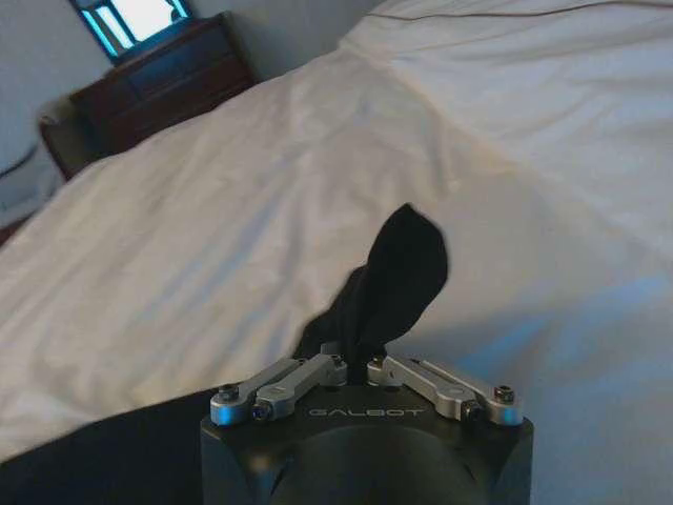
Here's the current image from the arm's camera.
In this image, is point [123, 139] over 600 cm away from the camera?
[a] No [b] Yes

[a] No

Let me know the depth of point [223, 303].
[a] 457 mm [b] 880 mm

[a] 457 mm

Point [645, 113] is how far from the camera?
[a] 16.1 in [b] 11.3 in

[b] 11.3 in

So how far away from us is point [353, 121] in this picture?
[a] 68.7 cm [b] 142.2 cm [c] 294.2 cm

[a] 68.7 cm

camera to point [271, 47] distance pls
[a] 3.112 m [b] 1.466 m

[a] 3.112 m

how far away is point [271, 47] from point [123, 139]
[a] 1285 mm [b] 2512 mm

[a] 1285 mm

